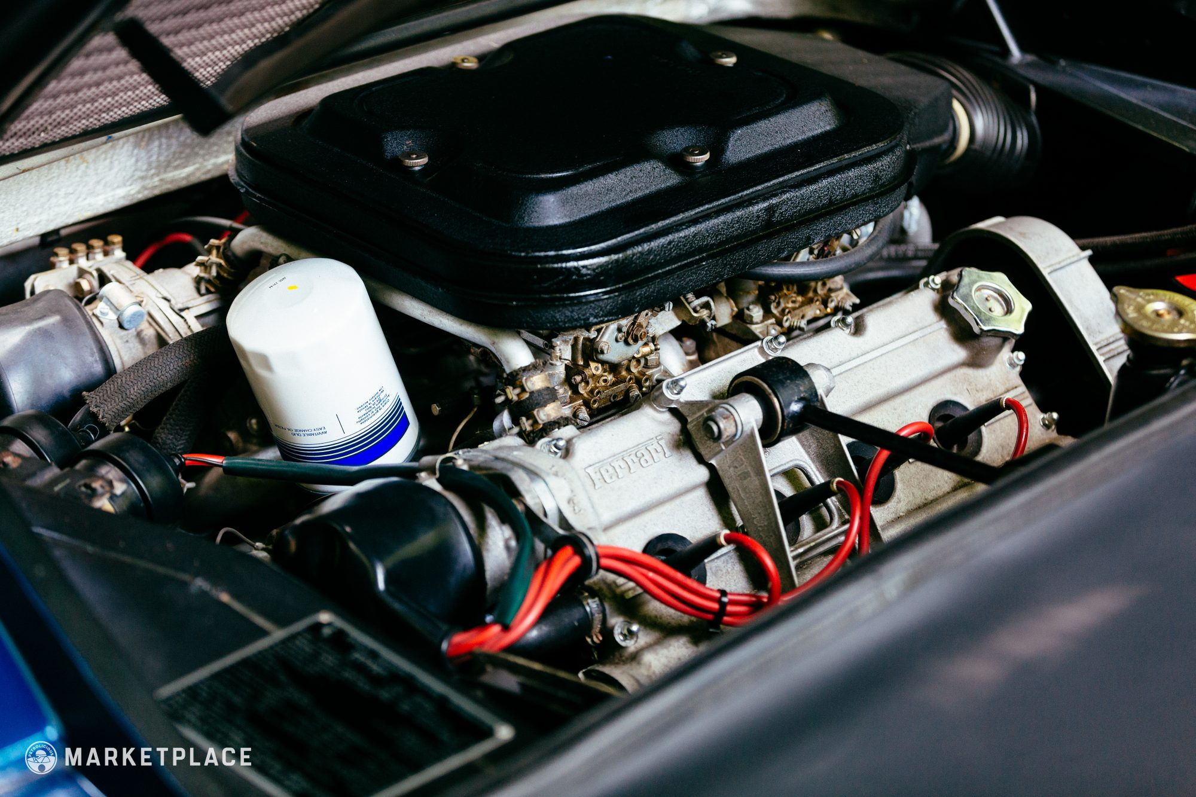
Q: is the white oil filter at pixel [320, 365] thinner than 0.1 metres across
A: Yes.
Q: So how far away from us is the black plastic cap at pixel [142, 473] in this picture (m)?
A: 0.859
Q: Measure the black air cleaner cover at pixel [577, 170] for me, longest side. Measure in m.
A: 0.419
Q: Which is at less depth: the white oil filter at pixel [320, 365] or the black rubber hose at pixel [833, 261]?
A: white oil filter
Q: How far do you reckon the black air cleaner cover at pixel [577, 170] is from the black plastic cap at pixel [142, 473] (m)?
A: 0.310
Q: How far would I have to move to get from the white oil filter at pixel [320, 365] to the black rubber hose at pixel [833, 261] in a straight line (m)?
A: 0.360
